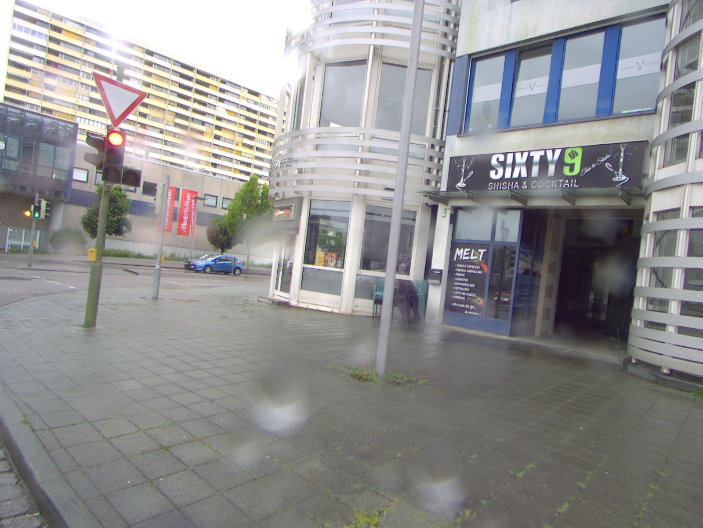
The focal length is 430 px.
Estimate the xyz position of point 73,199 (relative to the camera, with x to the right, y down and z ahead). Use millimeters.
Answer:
(-30250, -6712, 49420)

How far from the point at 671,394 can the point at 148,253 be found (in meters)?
56.4

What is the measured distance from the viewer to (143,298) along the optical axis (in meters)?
12.1

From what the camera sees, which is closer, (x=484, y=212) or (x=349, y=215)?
(x=484, y=212)

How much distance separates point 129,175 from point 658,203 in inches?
345

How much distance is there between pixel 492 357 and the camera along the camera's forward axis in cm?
748

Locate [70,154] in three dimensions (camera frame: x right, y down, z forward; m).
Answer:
(-26.45, -9.94, 42.87)

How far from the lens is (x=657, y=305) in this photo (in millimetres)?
6973

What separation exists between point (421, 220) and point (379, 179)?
65.6 inches

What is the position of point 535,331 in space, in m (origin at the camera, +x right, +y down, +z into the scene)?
(5.03, 1.75, 11.48)

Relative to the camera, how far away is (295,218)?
13358 mm

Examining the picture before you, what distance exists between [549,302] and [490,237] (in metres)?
2.70

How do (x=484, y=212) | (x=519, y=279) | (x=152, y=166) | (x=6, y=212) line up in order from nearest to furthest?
(x=519, y=279), (x=484, y=212), (x=6, y=212), (x=152, y=166)

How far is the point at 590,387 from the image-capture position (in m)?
5.90

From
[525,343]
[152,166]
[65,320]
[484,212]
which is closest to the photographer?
[65,320]

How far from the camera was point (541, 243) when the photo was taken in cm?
1154

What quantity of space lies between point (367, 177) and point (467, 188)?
2841 millimetres

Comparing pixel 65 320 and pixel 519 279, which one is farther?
pixel 519 279

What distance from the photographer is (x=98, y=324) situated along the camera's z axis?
7633 millimetres

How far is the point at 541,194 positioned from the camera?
9.86 metres

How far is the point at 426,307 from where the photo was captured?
41.4 feet

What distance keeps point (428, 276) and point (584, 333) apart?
589 cm

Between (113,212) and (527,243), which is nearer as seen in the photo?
(527,243)
